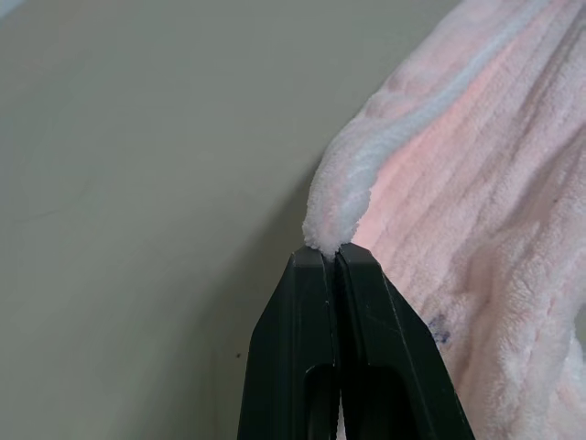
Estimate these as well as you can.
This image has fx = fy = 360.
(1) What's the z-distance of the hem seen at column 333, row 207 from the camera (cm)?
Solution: The camera is 9.1 centimetres from the hem seen at column 333, row 207.
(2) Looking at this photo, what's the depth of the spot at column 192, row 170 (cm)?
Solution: Roughly 22.6 centimetres from the viewpoint.
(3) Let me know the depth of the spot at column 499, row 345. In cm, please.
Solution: Around 8.6 centimetres.
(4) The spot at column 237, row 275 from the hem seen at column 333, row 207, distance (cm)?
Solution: approx 10.5 centimetres
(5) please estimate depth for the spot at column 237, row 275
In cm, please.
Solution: I'd estimate 18.3 centimetres.
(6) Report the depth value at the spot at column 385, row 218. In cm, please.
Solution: Estimated at 13.4 centimetres.
